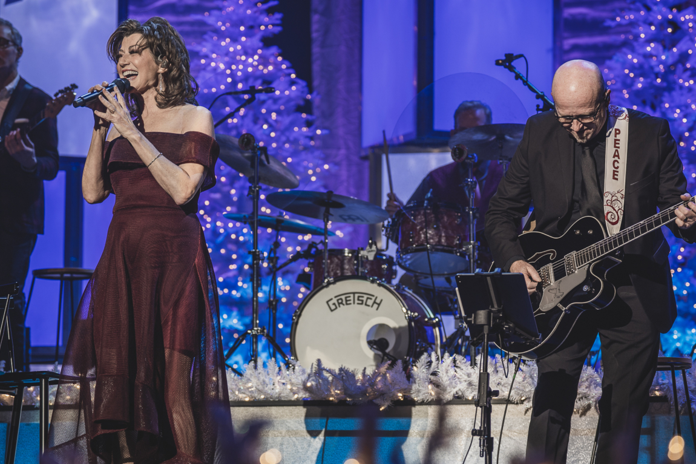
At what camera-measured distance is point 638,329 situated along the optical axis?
249 inches

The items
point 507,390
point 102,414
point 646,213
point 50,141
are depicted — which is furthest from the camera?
point 50,141

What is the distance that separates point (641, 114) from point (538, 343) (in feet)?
3.14

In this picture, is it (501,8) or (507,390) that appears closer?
(507,390)

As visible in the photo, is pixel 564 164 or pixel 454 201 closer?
pixel 564 164

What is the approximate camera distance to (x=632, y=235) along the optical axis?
6.39 meters

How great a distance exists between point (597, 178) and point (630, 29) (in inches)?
523

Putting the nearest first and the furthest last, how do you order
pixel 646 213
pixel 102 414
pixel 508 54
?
pixel 102 414 → pixel 646 213 → pixel 508 54

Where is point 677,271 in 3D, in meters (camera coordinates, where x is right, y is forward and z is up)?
(3.29, 17.23, -0.40)

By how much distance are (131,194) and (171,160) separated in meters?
0.18

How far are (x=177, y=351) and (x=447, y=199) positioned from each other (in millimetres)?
7632

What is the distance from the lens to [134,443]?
560 cm

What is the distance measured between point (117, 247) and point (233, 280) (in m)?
12.1

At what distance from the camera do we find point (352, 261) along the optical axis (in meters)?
12.7

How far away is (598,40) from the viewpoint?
1970 centimetres

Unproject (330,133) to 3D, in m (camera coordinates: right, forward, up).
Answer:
(-0.20, 19.93, 1.14)

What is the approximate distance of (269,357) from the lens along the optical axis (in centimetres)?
1543

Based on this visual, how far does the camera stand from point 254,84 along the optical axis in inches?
725

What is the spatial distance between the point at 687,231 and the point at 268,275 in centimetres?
901

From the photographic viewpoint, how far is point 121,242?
18.8ft

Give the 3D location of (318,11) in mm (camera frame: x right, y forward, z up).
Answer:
(-346, 20257, 2593)

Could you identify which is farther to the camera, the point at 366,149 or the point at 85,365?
the point at 366,149

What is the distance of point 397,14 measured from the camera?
1785 cm
